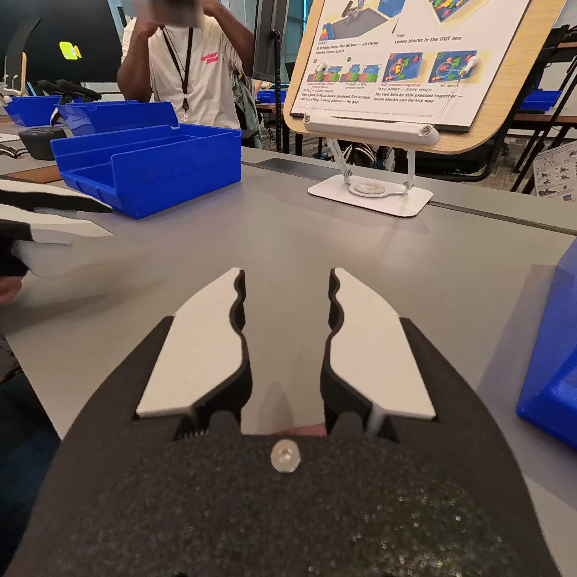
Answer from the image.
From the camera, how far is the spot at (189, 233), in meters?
0.382
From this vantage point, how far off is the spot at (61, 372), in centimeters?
19.9
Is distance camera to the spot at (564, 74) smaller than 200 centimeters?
no
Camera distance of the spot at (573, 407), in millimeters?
129
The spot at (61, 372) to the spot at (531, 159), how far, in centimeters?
233.6
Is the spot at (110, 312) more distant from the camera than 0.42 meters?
no
